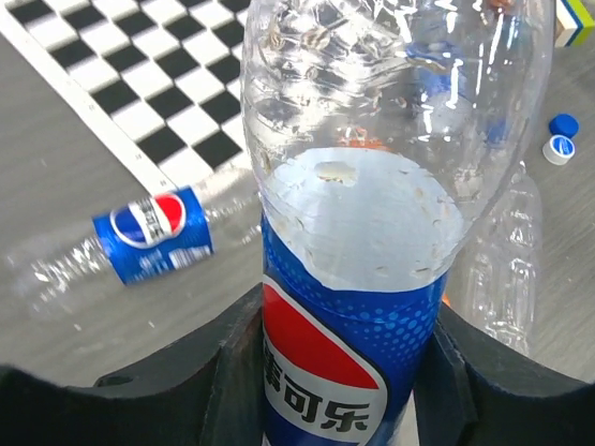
**What's the camera's distance to point (362, 320)? Give it in cm. Tell me briefly.**
Maybe 8.3 centimeters.

**What's the camera's distance to point (591, 8)? Give it in cm. Tell me briefly.**
Maybe 57.6 centimeters.

**What's the camera's distance to point (526, 6)? Give it in cm. Tell me briefly.**
Maybe 7.4 centimeters.

**What's the camera's distance to point (333, 122)? Give it in cm. Tell me briefly.**
Maybe 7.4 centimeters.

**What's the camera's distance to point (71, 130)? Give it in cm. Tell me briefly.**
Maybe 46.4 centimeters.

**What's the camera's distance to point (447, 325)? Give it in cm. Tell me briefly.**
Maybe 10.0 centimeters.

